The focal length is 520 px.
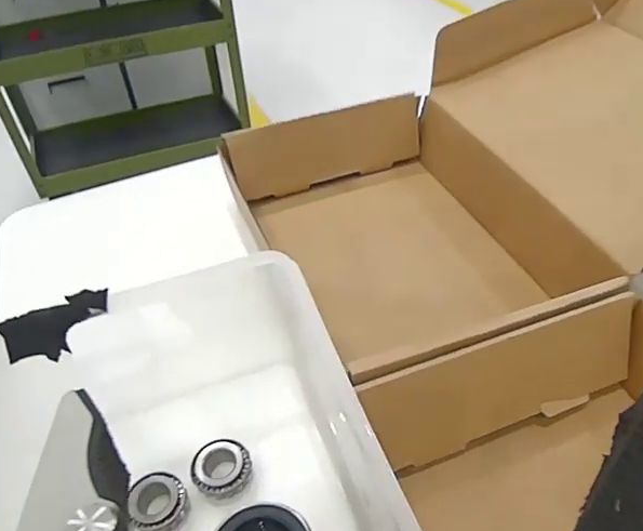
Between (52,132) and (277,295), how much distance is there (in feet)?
5.383

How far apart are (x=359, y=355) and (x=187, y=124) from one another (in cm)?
146.2

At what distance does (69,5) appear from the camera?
5.244ft

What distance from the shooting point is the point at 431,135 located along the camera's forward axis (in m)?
0.548

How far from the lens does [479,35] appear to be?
0.541 metres

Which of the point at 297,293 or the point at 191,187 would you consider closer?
the point at 297,293

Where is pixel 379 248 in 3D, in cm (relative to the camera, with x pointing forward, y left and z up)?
(47.4, -5.0, 1.5)

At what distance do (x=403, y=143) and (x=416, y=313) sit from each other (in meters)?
0.224

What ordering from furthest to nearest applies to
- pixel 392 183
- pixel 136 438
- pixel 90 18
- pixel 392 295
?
1. pixel 90 18
2. pixel 392 183
3. pixel 392 295
4. pixel 136 438

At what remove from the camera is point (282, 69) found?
2253 millimetres

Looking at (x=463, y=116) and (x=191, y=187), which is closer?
(x=463, y=116)

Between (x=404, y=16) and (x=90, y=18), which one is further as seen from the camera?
(x=404, y=16)

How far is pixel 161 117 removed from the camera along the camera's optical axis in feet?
5.719

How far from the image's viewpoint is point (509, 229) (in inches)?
17.53

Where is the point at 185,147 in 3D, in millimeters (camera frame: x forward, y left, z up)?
(1617, 399, 334)

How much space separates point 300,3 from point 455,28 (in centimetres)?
253.9

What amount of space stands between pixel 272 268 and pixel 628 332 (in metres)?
0.238

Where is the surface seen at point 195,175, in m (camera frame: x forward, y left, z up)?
(0.606, 0.140, 0.096)

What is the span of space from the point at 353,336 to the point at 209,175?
295 mm

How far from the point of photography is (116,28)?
147.8 centimetres

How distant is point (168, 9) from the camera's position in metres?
1.555

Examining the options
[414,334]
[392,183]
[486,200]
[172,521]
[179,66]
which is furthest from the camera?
[179,66]

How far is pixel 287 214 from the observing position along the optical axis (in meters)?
0.525
